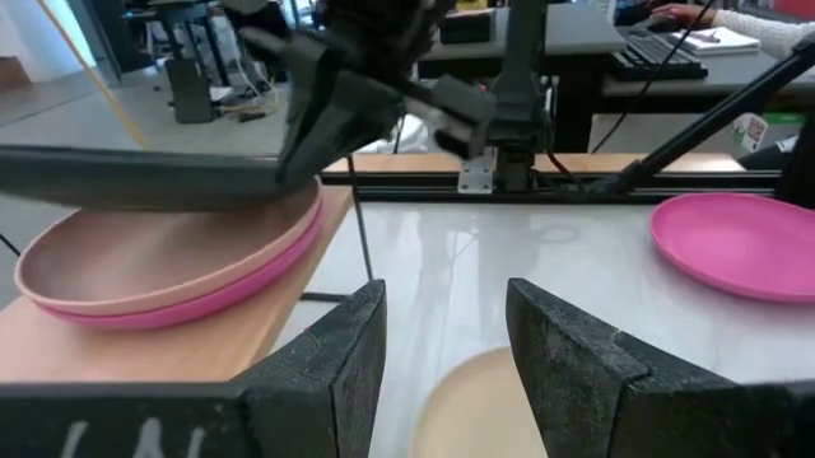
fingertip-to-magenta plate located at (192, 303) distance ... 17.9 centimeters.
